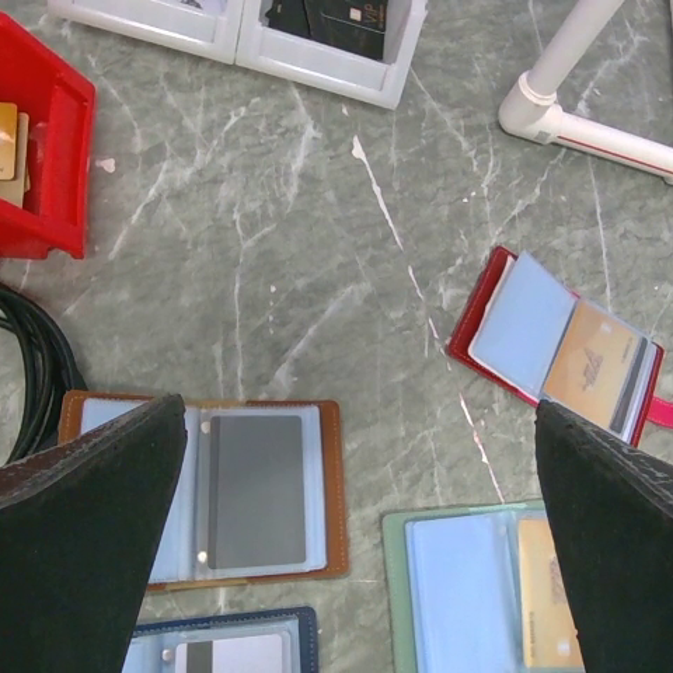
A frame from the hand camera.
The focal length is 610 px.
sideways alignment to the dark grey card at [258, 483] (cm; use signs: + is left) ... 6.6
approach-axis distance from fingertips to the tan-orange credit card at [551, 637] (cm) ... 1.2
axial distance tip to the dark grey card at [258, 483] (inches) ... 2.9
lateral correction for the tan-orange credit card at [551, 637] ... right
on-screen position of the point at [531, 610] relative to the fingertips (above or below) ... below
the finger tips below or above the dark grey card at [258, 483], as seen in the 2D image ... above
